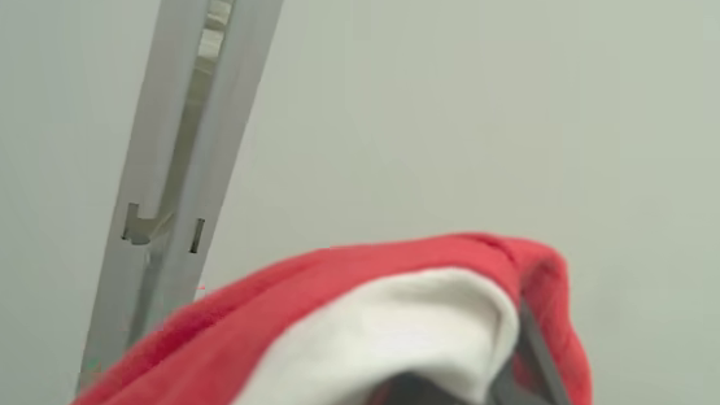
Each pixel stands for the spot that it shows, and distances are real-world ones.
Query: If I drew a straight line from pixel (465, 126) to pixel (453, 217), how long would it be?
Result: 4.1 inches
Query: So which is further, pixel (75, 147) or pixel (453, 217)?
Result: pixel (453, 217)
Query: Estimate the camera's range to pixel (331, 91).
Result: 24.1 inches
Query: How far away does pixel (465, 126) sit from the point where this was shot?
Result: 26.0 inches
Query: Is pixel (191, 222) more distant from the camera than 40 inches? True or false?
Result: false
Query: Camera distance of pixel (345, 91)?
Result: 24.2 inches
